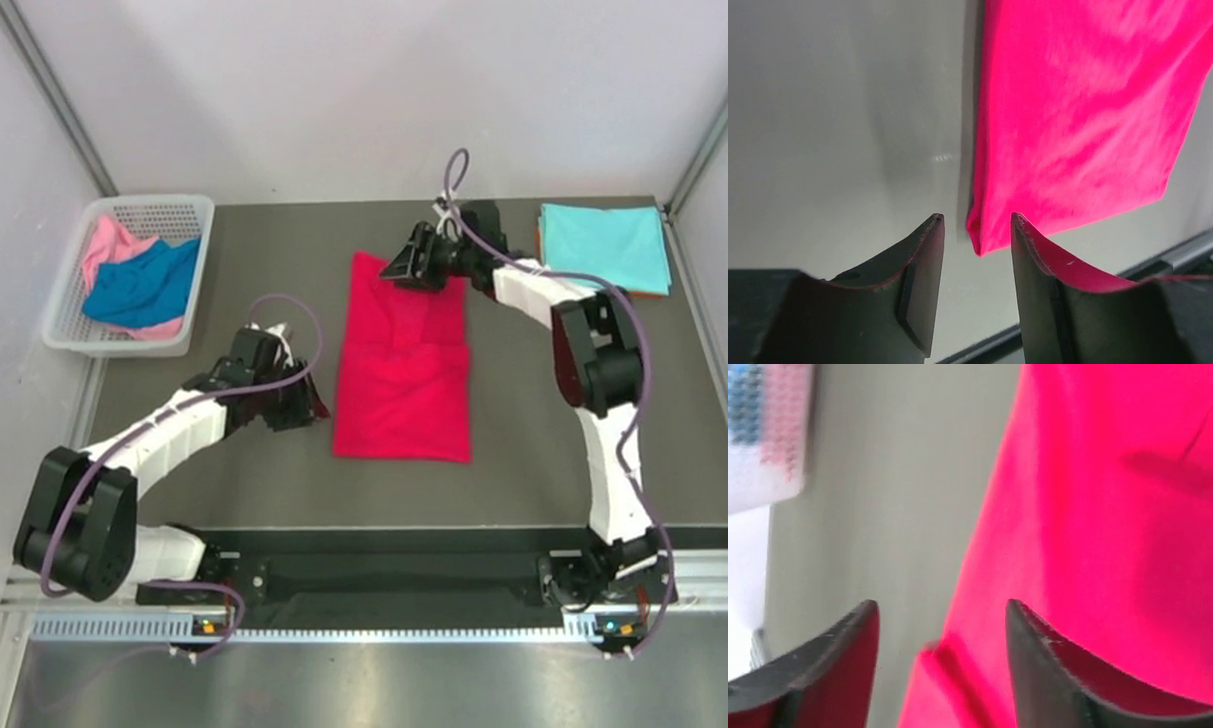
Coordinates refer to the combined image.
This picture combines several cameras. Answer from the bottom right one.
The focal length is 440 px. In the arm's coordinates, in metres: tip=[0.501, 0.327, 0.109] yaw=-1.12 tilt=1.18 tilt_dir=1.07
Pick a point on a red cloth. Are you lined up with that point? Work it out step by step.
Red cloth: at (1131, 501)
Spot straight below the gripper: (1072, 593)
Error right in the picture: about 0.029 m
Error up in the picture: about 0.038 m
Picture right, in the arm's axes = (cos(yaw), sin(yaw)) = (cos(-1.12), sin(-1.12)) = (0.436, -0.900)
Picture up, in the arm's axes = (-sin(yaw), cos(yaw)) = (0.900, 0.436)
Move = error right * picture right + error up * picture up = 0.029 * (0.436, -0.900) + 0.038 * (0.900, 0.436) = (0.047, -0.010) m
Target = tip + move = (0.501, 0.327) + (0.047, -0.010) = (0.548, 0.317) m
Length of the move = sqrt(0.047^2 + (-0.010)^2) = 0.048 m
Lined up (within 0.02 m)? 0.048 >= 0.02, so no
